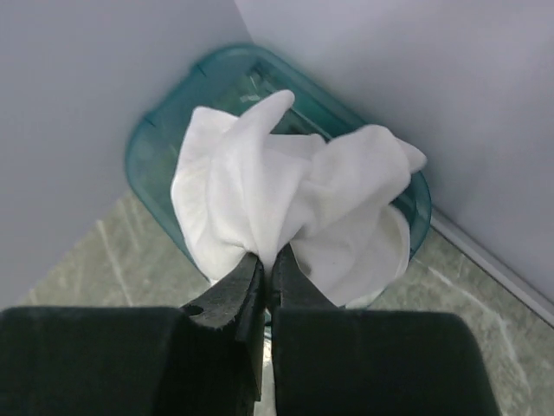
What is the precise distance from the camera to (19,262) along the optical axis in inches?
18.87

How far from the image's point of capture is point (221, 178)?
148mm

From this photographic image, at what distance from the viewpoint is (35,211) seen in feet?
1.454

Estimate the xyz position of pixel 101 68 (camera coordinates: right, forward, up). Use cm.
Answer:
(-20.3, 37.6, 15.4)

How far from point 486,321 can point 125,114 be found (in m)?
0.511

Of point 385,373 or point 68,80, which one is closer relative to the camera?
point 385,373

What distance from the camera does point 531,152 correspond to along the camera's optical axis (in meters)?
0.248

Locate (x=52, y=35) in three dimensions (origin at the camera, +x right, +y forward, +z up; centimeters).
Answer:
(-22.0, 32.0, 16.3)

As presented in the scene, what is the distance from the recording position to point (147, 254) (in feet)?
1.639

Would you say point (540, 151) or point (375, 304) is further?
point (375, 304)

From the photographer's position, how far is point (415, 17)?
0.230 meters

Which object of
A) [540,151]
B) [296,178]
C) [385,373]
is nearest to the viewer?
[385,373]

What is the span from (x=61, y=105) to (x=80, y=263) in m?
0.258

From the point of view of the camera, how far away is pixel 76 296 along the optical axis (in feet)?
1.667

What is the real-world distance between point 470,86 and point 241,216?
0.204 m

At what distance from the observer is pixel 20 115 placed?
348 millimetres

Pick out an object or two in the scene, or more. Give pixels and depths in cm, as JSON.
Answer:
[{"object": "tub", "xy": [153, 145], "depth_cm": 46.4}]

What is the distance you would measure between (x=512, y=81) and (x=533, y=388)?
1.116 feet
